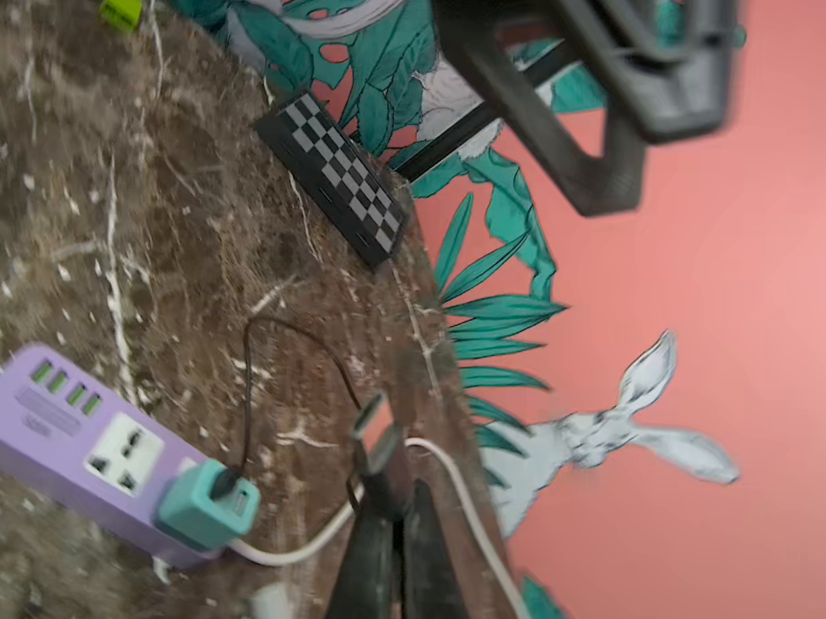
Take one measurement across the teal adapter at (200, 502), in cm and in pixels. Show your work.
Real span ≈ 5.0 cm
Edge pixels: (171, 483), (247, 533)
Span in the image = √((247 − 171)² + (533 − 483)²) = 91 px
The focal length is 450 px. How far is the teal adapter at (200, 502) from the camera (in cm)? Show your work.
Depth = focal length × real span / span in the image = 450 × 5.0 / 91 = 24.7 cm
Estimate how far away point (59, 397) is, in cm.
25.2
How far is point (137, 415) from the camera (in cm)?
27.9
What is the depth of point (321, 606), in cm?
34.7
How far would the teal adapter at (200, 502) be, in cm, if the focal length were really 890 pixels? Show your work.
Depth = focal length × real span / span in the image = 890 × 5.0 / 91 = 48.9 cm
